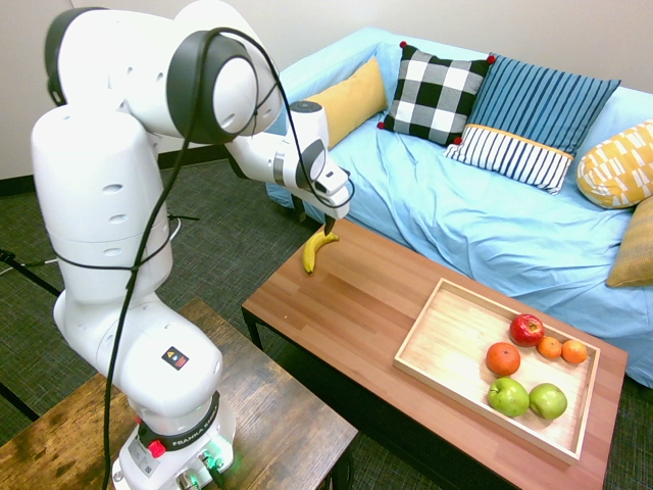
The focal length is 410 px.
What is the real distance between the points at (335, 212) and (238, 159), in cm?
26.0
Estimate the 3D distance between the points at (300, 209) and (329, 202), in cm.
14.1
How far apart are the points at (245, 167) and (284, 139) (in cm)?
9.5
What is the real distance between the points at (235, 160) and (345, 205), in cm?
26.8
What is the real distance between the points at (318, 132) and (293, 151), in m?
0.080
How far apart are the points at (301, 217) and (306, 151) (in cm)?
32.7
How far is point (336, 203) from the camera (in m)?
0.907
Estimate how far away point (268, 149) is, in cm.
77.7
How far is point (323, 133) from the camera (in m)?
0.827
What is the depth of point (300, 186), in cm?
79.7
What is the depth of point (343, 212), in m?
0.935
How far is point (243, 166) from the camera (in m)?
0.802
